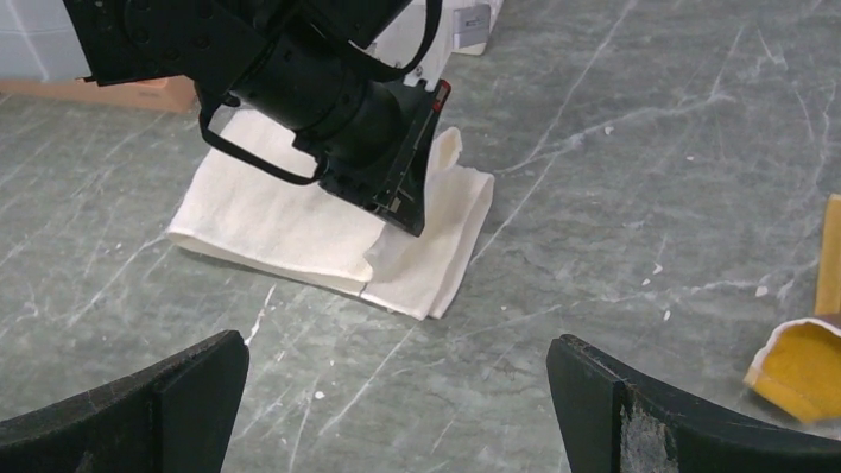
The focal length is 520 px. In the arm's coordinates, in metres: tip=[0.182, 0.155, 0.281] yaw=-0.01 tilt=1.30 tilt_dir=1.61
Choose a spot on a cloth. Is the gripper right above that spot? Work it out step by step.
Cloth: pixel (830, 365)
Spot straight below the gripper: (476, 453)
Offset right in the image ≈ 0.254 m
Offset up in the image ≈ 0.052 m
Image right, in the arm's axes = (cos(yaw), sin(yaw)) = (cos(-0.01), sin(-0.01)) = (1.000, -0.010)
Image up, in the arm's axes = (-sin(yaw), cos(yaw)) = (0.010, 1.000)
Move = offset right × image right + offset up × image up = 0.254 × (1.000, -0.010) + 0.052 × (0.010, 1.000) = (0.255, 0.049) m
New position = tip + move = (0.182, 0.155) + (0.255, 0.049) = (0.437, 0.204) m
Distance to move = √(0.255² + 0.049²) = 0.260 m
Lined up (within 0.02 m)? 0.260 ≥ 0.02, so no
